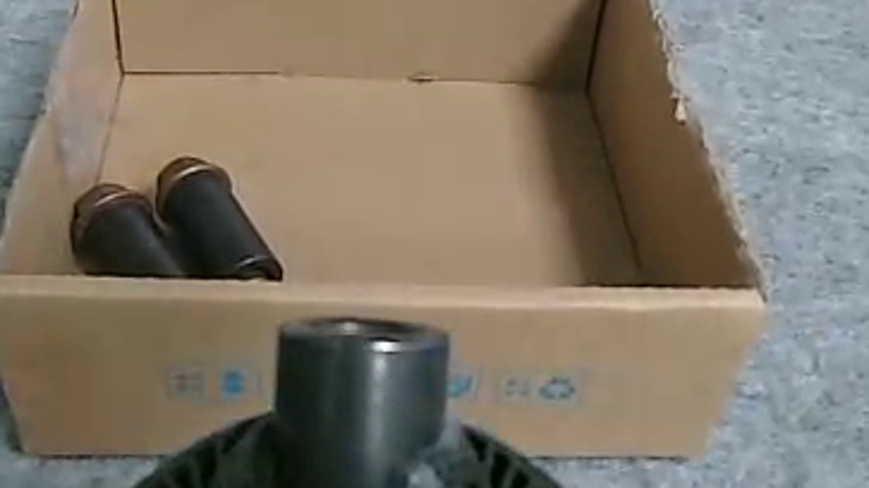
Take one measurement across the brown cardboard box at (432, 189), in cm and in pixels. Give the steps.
Actual size ≈ 15.2 cm
Edge pixels: (15, 188), (722, 191)
Size in the image = √((722 - 15)² + (191 - 188)²) = 707 px
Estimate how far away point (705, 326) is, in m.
0.213
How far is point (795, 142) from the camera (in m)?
0.339
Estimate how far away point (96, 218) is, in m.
0.260
